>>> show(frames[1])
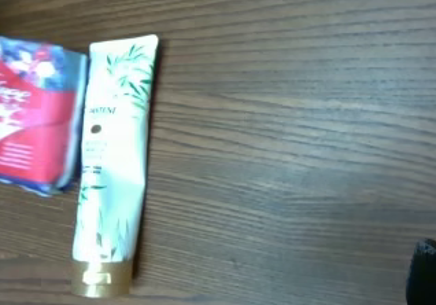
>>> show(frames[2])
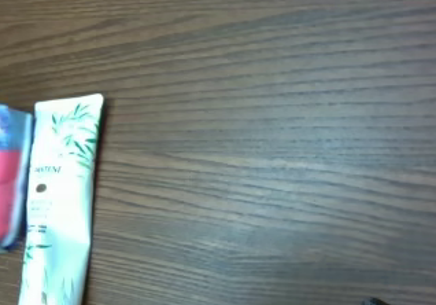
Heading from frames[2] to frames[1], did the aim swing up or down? Down.
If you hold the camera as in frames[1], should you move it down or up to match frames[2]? Up.
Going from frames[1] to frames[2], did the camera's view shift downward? No.
